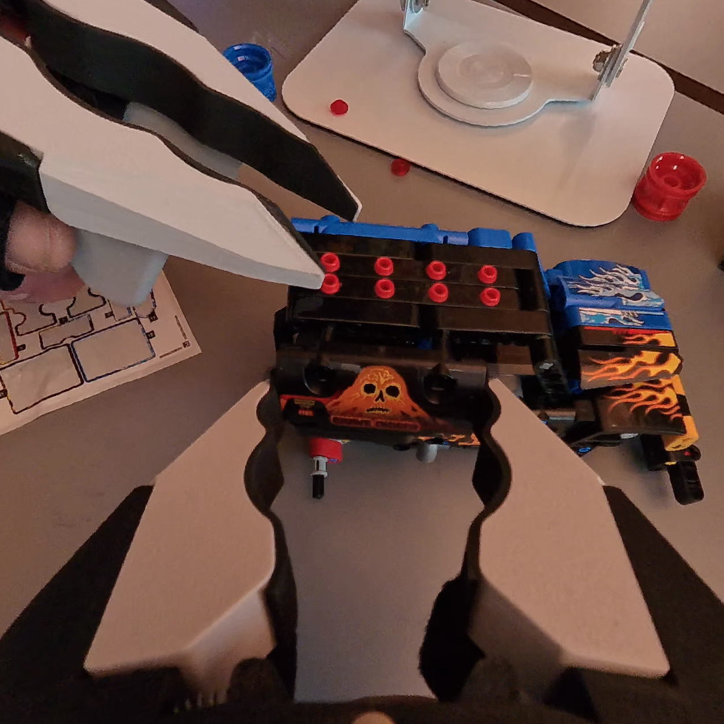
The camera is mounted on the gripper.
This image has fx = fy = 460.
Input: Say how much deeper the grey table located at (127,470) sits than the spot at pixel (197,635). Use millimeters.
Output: 140mm
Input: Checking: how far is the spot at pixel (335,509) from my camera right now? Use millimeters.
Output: 191mm
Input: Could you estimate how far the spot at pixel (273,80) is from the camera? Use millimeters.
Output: 321mm
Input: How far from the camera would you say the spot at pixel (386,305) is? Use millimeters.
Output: 135mm
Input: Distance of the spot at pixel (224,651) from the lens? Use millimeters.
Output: 61mm
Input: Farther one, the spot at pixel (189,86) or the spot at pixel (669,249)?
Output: The spot at pixel (669,249)
